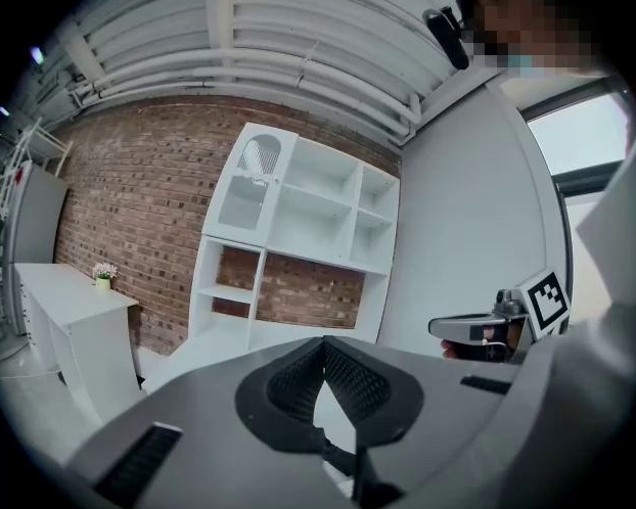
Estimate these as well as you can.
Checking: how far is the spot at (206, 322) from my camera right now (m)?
0.690
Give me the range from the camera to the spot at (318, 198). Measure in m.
0.773
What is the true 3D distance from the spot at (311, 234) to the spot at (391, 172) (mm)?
1008
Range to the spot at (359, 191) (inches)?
32.0
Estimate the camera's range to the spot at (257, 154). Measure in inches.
25.8
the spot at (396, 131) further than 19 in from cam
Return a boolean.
True
